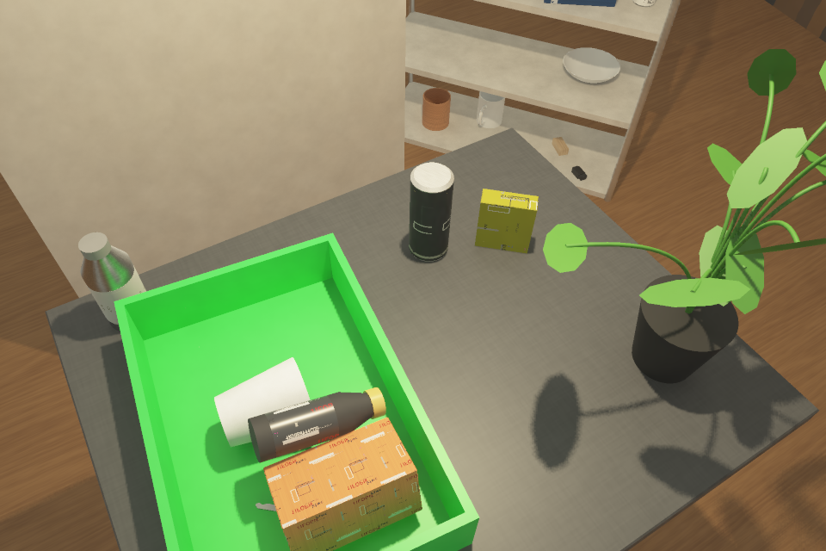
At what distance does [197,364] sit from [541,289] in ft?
1.43

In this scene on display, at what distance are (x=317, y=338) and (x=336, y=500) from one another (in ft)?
0.81

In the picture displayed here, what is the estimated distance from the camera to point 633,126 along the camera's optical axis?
5.590 ft

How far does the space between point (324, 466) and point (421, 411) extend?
0.11 metres

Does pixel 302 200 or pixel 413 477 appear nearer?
pixel 413 477

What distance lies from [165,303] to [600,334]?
52.1 cm

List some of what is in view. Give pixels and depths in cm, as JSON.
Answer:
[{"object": "bottle", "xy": [107, 274], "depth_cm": 72.1}]

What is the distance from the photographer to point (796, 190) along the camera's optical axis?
1962 mm

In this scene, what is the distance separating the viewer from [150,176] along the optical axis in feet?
3.88

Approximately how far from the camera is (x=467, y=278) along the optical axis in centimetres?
85.8

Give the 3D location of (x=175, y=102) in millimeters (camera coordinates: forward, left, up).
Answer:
(1108, 403, 295)

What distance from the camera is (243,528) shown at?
648 mm

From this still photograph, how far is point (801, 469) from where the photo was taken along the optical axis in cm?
140.8

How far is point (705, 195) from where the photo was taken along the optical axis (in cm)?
194.2

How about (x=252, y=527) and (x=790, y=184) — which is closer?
(x=790, y=184)

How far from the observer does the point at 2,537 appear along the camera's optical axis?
50.76 inches

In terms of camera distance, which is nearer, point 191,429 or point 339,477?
point 339,477

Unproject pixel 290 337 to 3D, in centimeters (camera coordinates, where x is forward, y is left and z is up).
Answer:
(79.1, 14.9, -7.6)
